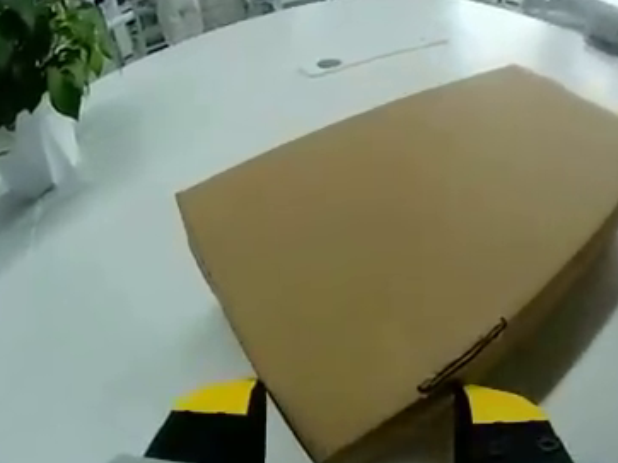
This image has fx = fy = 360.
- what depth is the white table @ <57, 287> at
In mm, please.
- ~293 mm.
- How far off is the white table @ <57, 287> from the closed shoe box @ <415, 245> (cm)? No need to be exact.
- ~34 cm.
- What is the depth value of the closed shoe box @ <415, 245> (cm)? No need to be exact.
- ~14 cm.
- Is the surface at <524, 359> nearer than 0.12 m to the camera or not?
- No.
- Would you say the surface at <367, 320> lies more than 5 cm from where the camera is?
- Yes.
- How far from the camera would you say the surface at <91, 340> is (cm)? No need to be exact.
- ~25 cm.
